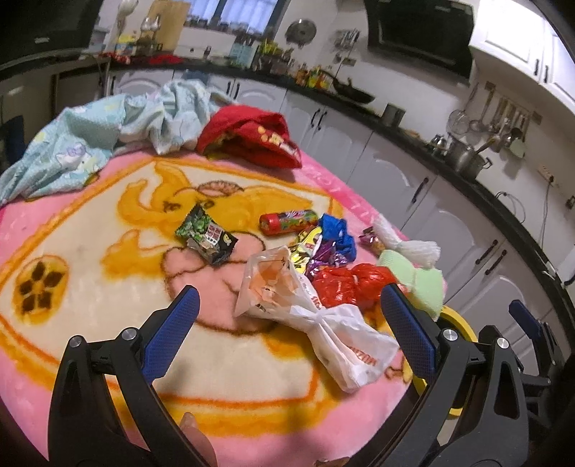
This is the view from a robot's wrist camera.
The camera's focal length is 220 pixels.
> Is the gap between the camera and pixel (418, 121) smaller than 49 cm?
no
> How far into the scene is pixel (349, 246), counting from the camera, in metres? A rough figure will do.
roughly 0.33 m
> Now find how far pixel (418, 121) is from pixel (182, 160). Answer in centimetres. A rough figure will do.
roughly 148 cm
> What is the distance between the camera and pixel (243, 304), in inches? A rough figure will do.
roughly 7 in
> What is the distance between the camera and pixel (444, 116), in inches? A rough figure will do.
roughly 40 in
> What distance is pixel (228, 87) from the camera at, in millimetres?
roughly 1195 mm
